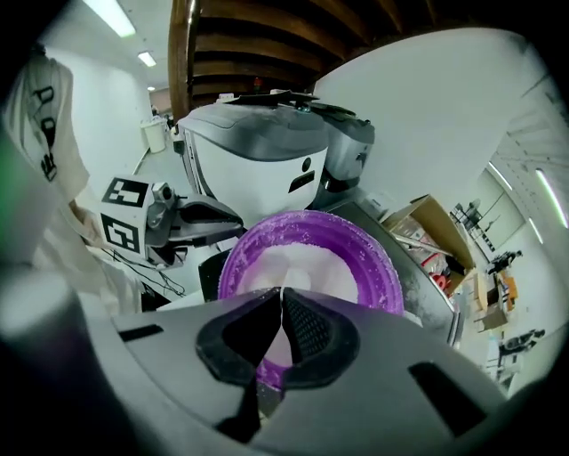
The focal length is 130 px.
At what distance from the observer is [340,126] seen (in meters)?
0.655

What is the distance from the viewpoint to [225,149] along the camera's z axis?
11.95 inches

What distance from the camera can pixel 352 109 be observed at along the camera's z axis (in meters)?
0.924

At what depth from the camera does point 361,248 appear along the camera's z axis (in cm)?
14.6

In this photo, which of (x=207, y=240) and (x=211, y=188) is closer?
(x=207, y=240)

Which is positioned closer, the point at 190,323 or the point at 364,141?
the point at 190,323

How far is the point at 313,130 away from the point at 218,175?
13.11 inches

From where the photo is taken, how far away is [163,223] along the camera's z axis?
0.140 meters

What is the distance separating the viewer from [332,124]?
0.665 m

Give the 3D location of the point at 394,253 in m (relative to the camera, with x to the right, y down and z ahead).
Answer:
(0.325, 0.087, 0.327)

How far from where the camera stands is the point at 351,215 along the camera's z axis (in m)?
0.411

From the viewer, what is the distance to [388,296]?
0.350 ft

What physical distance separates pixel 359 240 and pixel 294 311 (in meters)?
0.108

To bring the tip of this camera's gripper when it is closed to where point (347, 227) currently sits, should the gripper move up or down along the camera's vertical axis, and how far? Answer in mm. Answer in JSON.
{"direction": "up", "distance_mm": 49}

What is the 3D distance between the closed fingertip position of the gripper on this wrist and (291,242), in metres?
0.071

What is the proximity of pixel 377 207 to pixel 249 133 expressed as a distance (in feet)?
2.840

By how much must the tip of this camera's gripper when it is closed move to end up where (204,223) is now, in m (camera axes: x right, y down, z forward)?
(-0.106, -0.054, 0.070)

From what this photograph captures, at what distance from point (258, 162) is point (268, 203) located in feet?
0.477

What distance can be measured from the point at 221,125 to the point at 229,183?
16.9 cm

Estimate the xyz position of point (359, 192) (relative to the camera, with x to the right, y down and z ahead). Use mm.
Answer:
(797, -327, 1292)

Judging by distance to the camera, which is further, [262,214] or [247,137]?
[262,214]

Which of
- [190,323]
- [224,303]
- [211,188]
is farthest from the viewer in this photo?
[211,188]

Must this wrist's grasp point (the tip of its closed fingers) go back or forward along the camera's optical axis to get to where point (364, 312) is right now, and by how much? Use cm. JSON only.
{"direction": "back", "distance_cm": 4.4}

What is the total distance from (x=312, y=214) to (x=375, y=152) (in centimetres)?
129.9

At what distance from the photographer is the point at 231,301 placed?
78 mm

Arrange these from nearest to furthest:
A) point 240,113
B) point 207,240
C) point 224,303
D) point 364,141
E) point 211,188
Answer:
point 224,303
point 207,240
point 240,113
point 211,188
point 364,141

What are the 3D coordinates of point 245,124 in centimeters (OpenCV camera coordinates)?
(-9.4, -24.6, 28.2)
